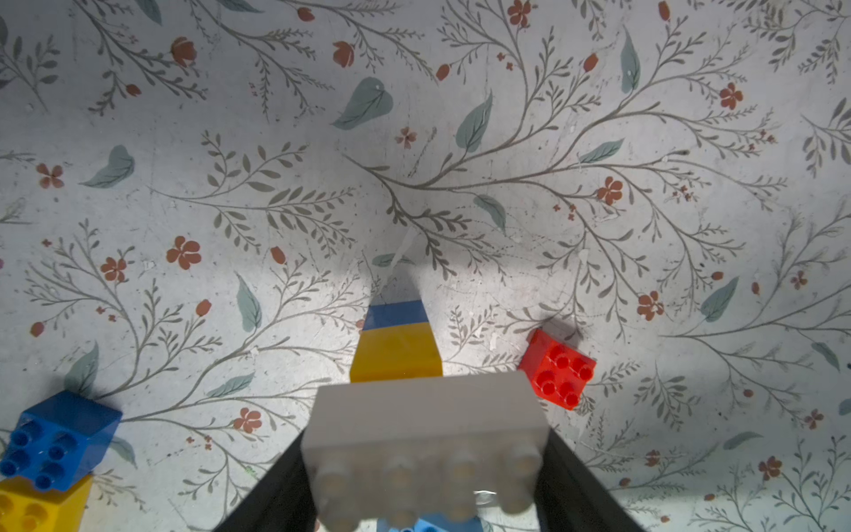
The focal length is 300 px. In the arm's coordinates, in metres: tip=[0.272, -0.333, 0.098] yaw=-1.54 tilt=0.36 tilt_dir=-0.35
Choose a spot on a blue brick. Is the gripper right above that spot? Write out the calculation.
Blue brick: at (397, 309)
Going straight down, the gripper lands at: (424, 434)
Error right in the image ≈ -0.005 m
Error up in the image ≈ 0.018 m
Image right, in the arm's axes = (cos(yaw), sin(yaw)) = (cos(-1.54), sin(-1.54)) = (0.031, -1.000)
Image up, in the arm's axes = (-sin(yaw), cos(yaw)) = (1.000, 0.031)
Move = error right × image right + error up × image up = -0.005 × (0.031, -1.000) + 0.018 × (1.000, 0.031) = (0.018, 0.006) m
Target = tip + move = (0.272, -0.333) + (0.018, 0.006) = (0.290, -0.327) m
Distance to move = √(0.018² + 0.006²) = 0.019 m
Lined up (within 0.02 m)? 0.019 < 0.02, so yes
